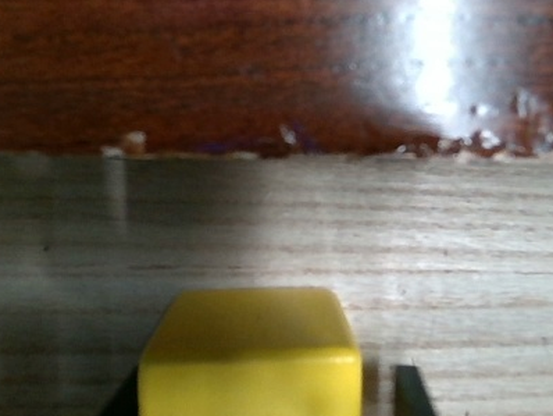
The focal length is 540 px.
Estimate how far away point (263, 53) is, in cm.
7.1
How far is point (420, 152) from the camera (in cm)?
7.4
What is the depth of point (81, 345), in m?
0.162
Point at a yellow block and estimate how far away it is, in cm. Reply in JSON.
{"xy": [252, 372], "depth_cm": 11.7}
